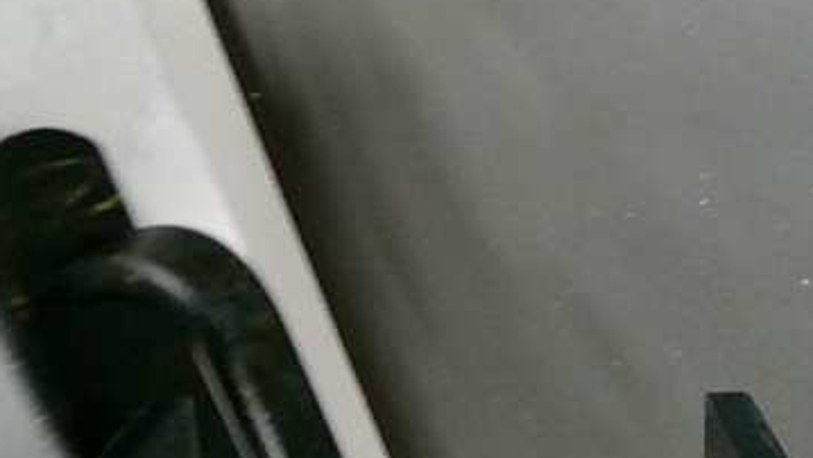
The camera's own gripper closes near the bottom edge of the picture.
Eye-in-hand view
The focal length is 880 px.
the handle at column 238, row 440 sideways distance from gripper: 34mm to the left
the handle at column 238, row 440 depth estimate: 144mm
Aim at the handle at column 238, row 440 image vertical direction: up
